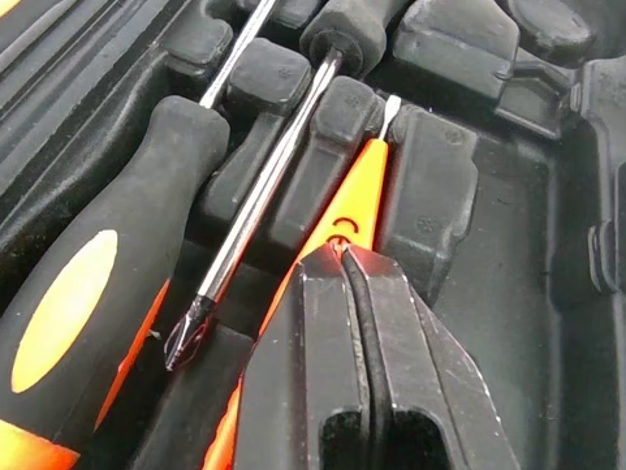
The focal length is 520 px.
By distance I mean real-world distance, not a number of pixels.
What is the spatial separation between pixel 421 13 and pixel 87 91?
94mm

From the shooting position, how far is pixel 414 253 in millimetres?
110

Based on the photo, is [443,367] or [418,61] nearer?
[443,367]

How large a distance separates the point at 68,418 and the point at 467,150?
3.99 inches

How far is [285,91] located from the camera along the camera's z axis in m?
0.122

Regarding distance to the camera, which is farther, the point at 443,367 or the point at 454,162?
the point at 454,162

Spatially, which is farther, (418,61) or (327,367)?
(418,61)

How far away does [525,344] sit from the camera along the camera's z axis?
121mm

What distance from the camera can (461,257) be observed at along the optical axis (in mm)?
131

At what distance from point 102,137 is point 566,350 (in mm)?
114

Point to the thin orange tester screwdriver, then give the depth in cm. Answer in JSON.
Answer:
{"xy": [363, 190], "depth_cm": 11.4}

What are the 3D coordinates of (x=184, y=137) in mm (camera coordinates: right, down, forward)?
(-27, -21, 109)

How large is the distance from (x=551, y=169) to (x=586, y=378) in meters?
0.063

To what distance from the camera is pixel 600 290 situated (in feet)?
0.391

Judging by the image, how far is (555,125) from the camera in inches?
5.94

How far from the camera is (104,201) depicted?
0.096 meters

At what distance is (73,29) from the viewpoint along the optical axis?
0.110 meters

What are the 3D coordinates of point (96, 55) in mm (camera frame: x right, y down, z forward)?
(-46, -39, 109)
